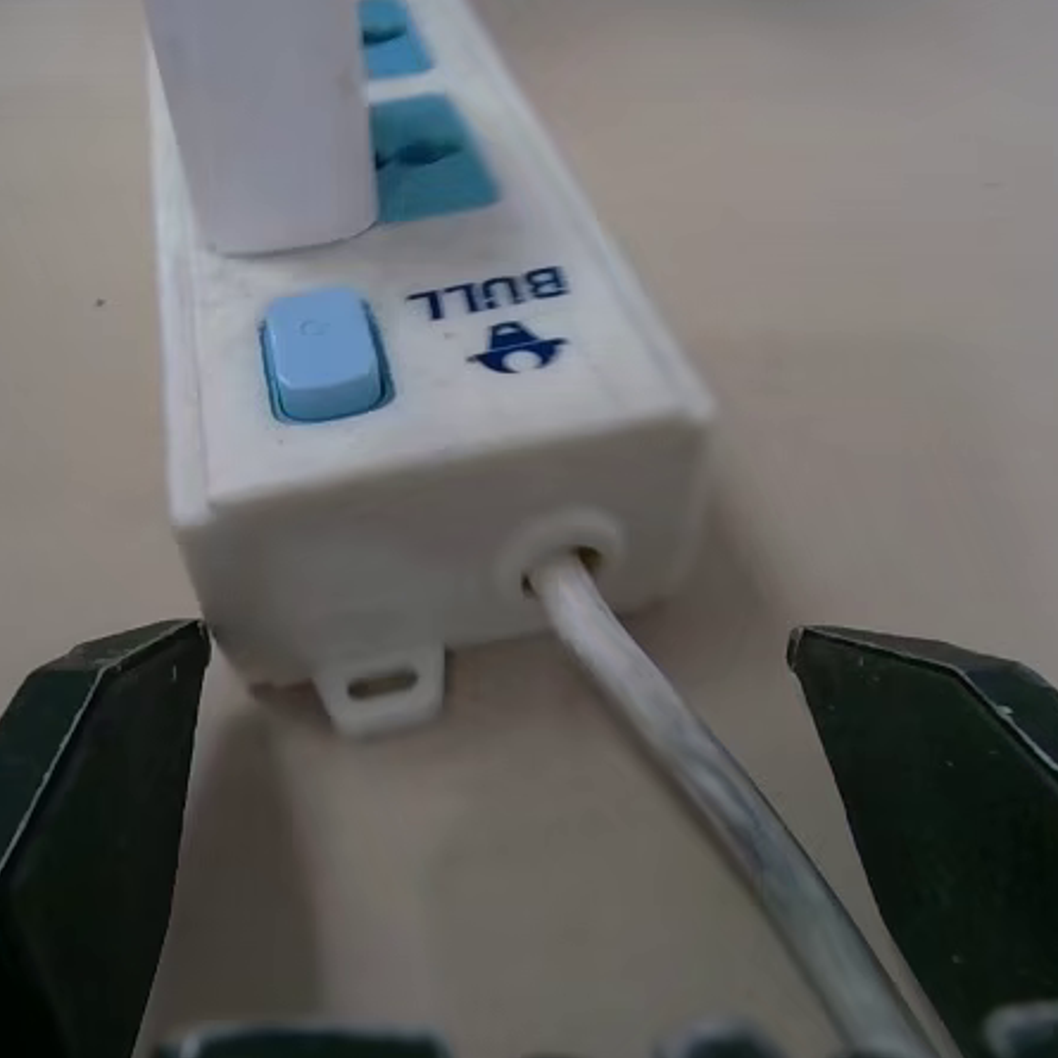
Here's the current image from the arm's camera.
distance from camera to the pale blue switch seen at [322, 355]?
approximately 9.6 cm
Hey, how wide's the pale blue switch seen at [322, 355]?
approximately 1.3 cm
